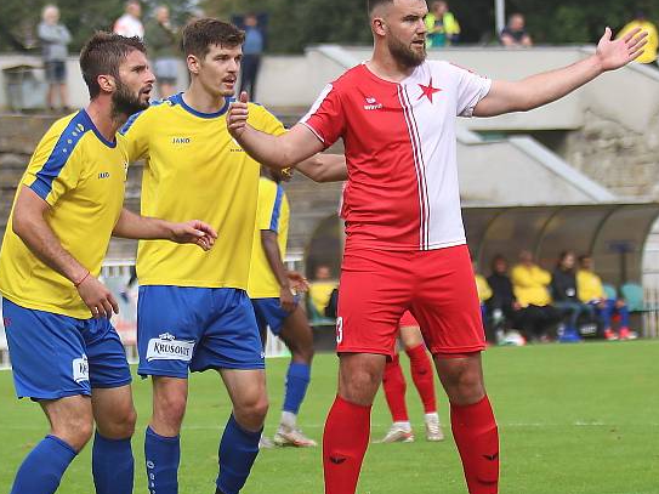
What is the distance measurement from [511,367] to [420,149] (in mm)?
12561

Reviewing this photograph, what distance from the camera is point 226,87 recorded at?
8.09 meters

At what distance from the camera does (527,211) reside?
82.6 feet

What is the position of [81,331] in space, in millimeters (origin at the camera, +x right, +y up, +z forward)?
(-1065, -365, 7411)

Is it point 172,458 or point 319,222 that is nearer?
point 172,458

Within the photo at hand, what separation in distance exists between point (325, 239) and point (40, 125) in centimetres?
738

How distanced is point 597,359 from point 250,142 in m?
13.7

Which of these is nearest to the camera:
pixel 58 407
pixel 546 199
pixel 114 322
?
pixel 58 407

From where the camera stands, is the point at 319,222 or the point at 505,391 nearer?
the point at 505,391

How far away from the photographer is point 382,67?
7.63 metres

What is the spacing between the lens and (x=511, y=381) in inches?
701

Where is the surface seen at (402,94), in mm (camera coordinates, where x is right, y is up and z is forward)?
(317, 666, 7559)

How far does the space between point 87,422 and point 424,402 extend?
5656mm

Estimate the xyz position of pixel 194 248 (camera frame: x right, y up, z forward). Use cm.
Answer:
(-64, -1, 816)

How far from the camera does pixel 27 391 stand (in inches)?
285

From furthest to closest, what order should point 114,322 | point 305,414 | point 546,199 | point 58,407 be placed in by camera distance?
point 546,199 → point 114,322 → point 305,414 → point 58,407

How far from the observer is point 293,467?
1111cm

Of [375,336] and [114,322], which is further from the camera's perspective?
[114,322]

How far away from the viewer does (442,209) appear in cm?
755

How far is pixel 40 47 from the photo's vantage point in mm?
31309

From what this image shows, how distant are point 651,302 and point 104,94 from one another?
20086 millimetres

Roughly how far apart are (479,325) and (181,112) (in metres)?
1.78

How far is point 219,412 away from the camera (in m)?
15.5
